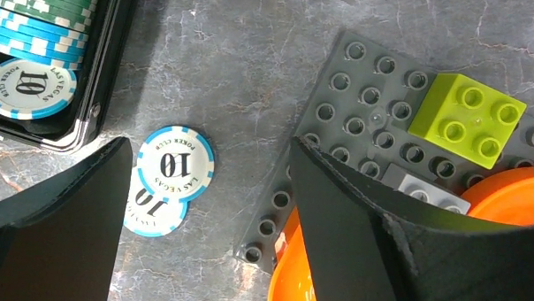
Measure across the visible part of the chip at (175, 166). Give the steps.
Actual size ≈ 3.9 cm
Edge pixels: (175, 126), (175, 201)
Size in the image = 201 − 126 = 75 px
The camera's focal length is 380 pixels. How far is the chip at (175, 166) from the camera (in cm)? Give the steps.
Distance from the camera = focal length × actual size / size in the image = 380 × 3.9 / 75 = 19.8 cm
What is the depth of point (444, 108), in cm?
16.3
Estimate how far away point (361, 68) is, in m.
0.18
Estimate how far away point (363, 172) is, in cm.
18.5
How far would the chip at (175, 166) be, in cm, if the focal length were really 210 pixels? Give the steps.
Distance from the camera = focal length × actual size / size in the image = 210 × 3.9 / 75 = 10.9 cm
